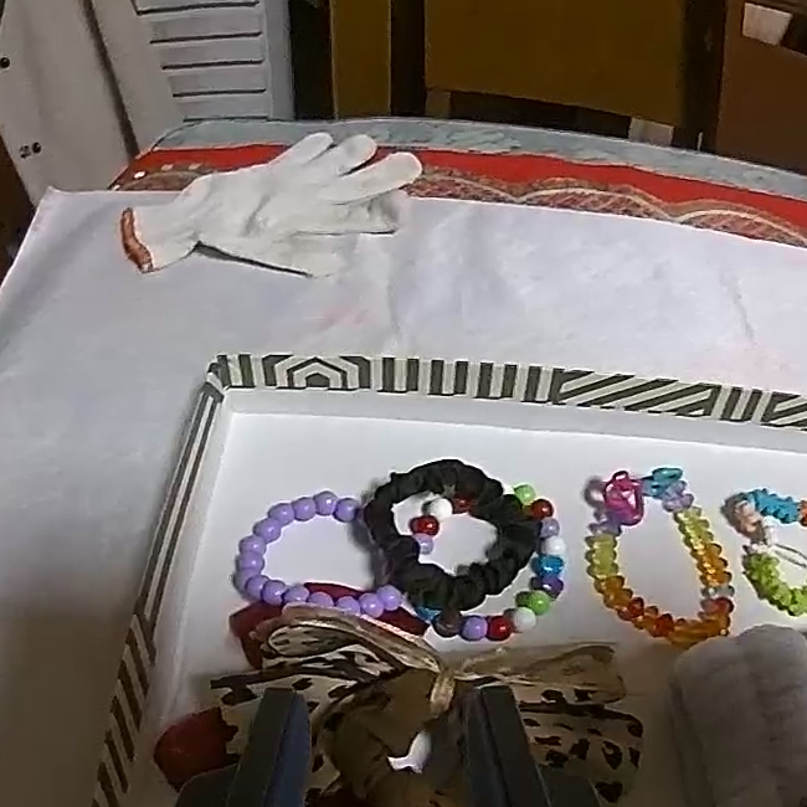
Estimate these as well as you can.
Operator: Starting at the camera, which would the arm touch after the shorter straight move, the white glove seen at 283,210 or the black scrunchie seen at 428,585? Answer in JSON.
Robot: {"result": "the black scrunchie"}
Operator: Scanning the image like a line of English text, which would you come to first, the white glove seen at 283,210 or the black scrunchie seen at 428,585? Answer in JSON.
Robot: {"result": "the white glove"}
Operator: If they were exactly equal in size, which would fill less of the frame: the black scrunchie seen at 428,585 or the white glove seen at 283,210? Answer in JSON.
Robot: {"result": "the white glove"}
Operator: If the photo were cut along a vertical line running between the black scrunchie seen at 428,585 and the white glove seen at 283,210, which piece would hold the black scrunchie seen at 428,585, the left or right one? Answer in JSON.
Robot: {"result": "right"}
